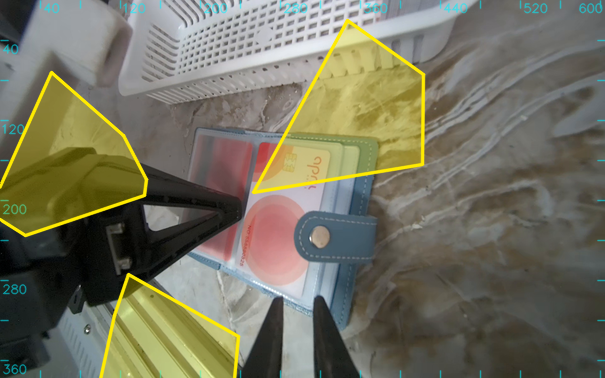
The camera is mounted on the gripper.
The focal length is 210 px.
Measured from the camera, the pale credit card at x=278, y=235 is 0.137 metres away.
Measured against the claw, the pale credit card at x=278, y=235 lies left.
